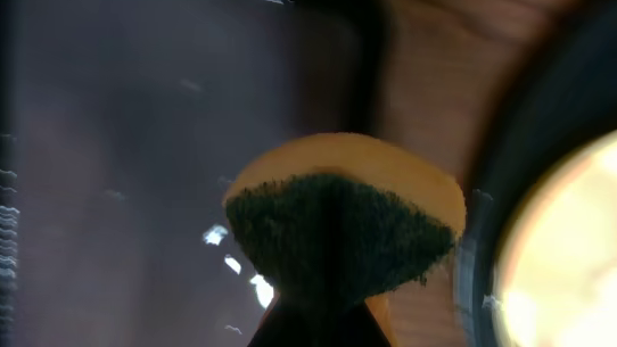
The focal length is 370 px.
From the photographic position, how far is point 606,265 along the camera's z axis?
0.701ft

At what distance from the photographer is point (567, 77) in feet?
0.621

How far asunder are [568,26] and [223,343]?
26.2 centimetres

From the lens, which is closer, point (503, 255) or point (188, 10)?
point (188, 10)

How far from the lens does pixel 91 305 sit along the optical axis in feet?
0.705

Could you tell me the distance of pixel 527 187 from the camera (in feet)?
0.661

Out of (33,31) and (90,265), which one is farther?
(90,265)

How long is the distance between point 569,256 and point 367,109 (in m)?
0.149

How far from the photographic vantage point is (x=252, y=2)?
0.180m

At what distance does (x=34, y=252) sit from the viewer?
0.676ft

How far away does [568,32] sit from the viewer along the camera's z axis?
0.188 m

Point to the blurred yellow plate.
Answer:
(591, 262)

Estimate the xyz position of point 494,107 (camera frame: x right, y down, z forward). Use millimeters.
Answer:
(101, -36, 196)

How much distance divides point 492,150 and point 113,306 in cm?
23.2

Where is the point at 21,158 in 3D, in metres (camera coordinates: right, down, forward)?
(-0.149, -0.008, 0.194)

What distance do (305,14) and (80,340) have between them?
224 mm

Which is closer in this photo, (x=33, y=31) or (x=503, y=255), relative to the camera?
(x=33, y=31)

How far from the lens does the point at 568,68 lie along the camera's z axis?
188mm
